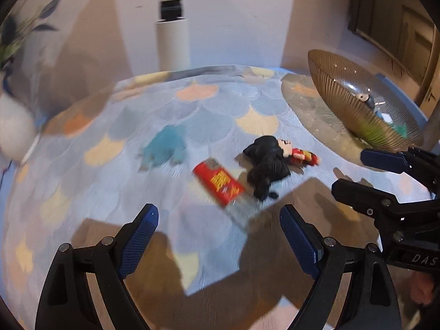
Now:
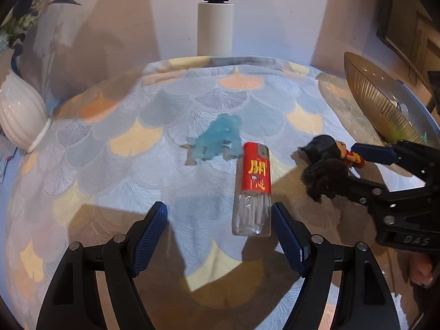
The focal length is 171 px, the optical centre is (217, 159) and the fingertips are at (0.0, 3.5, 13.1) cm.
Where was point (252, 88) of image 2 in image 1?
[205, 98]
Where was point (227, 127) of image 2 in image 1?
[170, 137]
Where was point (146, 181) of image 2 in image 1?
[109, 186]
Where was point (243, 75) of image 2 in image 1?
[200, 85]
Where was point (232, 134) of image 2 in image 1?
[174, 143]
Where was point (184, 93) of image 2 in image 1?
[143, 108]
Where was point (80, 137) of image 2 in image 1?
[63, 150]
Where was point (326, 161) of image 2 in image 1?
[265, 162]
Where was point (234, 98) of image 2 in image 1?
[185, 109]
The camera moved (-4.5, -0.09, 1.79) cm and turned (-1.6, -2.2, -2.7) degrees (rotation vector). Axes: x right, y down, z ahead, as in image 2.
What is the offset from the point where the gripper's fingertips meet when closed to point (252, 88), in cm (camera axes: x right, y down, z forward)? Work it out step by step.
Same point in image 1: (205, 98)
Lens distortion: too large to triangulate
Depth by eye ≈ 18.6 cm
Right of the camera ≈ 4.1 cm
Down from the camera ≈ -8.3 cm
From the fingertips = (right, down, depth) - fingertips = (4.1, -8.3, 18.6) - (0.0, 3.5, 13.1) = (4.1, -11.8, 5.5) cm
Between the fingers? no
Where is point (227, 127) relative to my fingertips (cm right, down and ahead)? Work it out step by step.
Same point in image 1: (170, 137)
Lens distortion: small
Corrected for the turn = (170, 137) rotated by (1.6, 2.2, 2.7) degrees = (178, 130)
Shift in x = 178 - 227 = -49 px
Pixels from centre = 178 - 217 = -39 px
Depth = (focal length · move right - pixels from centre · move ahead) / shift = (171 · (-4.5) - (-39) · 1.79) / (-49) = (-769.5 - (-69.81)) / (-49) = -699.69 / (-49) = 14.3 cm
Right of the camera = (x - centre x) · depth / focal length = (227 - 217) · 14.3 / 171 = 0.8 cm
Down from the camera = (y - centre y) · depth / focal length = (127 - 159) · 14.3 / 171 = -2.7 cm
From the fingertips = (right, down, depth) - fingertips = (0.8, -2.7, 14.3) - (0.0, 3.5, 13.1) = (0.8, -6.2, 1.2) cm
Between the fingers? no
